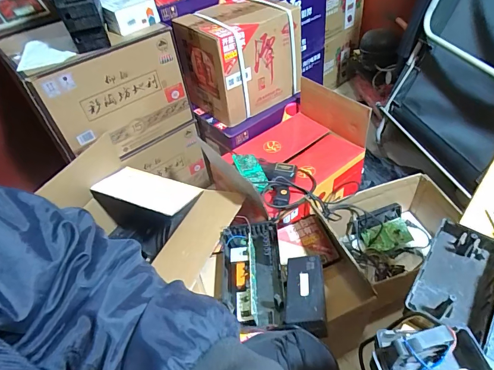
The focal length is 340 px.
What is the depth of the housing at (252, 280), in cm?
71.7
